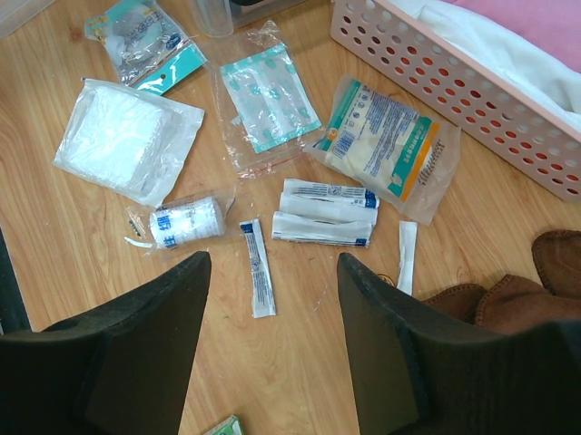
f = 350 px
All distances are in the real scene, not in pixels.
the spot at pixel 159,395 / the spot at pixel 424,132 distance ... 28.9 cm
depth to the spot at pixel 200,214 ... 27.8 cm
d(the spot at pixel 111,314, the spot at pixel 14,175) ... 30.7 cm
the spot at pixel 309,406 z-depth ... 29.0 cm
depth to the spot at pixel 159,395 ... 9.3 cm
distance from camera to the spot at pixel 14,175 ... 31.0 cm
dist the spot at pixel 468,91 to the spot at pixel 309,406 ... 28.3 cm
